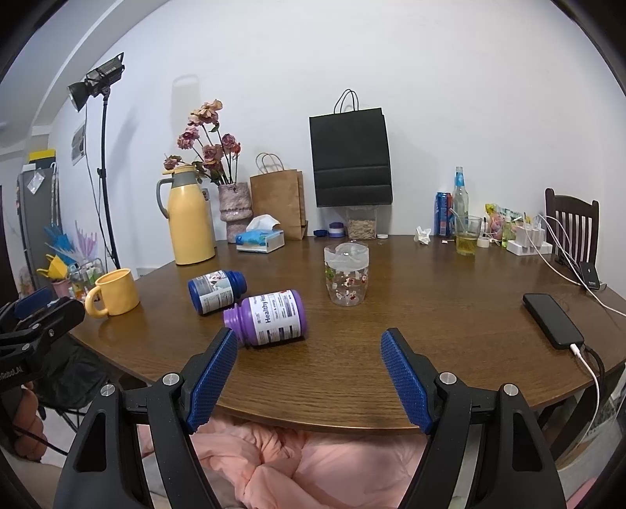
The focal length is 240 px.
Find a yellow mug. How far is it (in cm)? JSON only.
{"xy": [114, 292], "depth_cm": 37.0}
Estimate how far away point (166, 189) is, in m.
1.052
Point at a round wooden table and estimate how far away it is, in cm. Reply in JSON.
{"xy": [430, 313], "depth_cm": 33.8}
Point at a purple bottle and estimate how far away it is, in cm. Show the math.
Location: (270, 318)
Opposite edges: (260, 295), (270, 345)
Size in pixels = √((270 − 260)² + (345 − 295)²) = 51 px
Real size ≈ 6.4 cm
Depth = focal length × real size ÷ size in pixels = 240 × 6.4 ÷ 51 = 30.1 cm
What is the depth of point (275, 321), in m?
0.278
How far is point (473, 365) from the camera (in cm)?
21.2
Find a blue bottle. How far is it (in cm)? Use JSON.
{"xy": [216, 290], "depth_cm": 37.5}
